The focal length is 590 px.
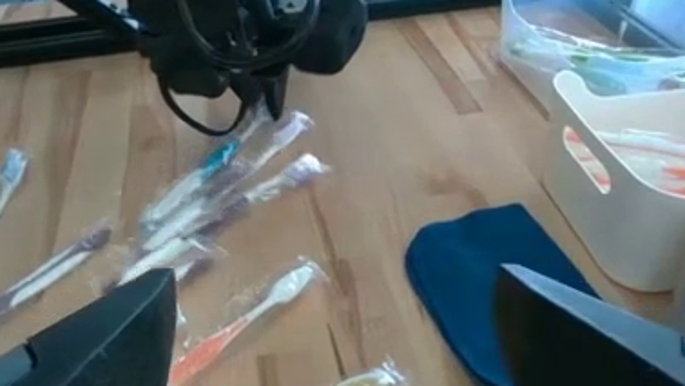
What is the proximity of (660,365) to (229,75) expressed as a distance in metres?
0.358

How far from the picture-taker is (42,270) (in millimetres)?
376

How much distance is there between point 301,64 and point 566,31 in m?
0.329

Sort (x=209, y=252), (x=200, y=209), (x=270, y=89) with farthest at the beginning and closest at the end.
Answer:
(x=270, y=89) → (x=200, y=209) → (x=209, y=252)

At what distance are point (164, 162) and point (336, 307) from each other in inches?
8.00

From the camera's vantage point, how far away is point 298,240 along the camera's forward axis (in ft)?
1.313

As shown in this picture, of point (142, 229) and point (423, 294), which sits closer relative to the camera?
point (423, 294)

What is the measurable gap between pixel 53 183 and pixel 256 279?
7.89 inches

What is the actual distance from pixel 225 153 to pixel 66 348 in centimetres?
41.5

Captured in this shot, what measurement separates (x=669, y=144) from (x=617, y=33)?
25.8cm

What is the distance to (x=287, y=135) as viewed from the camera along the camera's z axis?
49.6cm

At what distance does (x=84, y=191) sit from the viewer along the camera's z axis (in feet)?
1.455

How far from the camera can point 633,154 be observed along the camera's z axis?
1.334 ft

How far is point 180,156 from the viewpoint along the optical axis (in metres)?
0.476

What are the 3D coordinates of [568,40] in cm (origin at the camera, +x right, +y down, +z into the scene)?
(19.5, -13.2, 53.0)

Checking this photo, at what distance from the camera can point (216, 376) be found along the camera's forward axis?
31.9 centimetres

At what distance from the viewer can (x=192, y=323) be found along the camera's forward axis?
1.136 ft

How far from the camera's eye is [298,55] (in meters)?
0.415

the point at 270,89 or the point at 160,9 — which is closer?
the point at 160,9

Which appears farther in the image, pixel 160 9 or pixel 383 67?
pixel 383 67

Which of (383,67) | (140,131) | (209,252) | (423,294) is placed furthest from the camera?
(383,67)

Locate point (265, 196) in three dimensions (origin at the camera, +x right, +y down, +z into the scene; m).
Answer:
(-0.058, 0.002, 0.436)

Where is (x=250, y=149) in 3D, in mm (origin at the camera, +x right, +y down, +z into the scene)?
(-76, -36, 481)
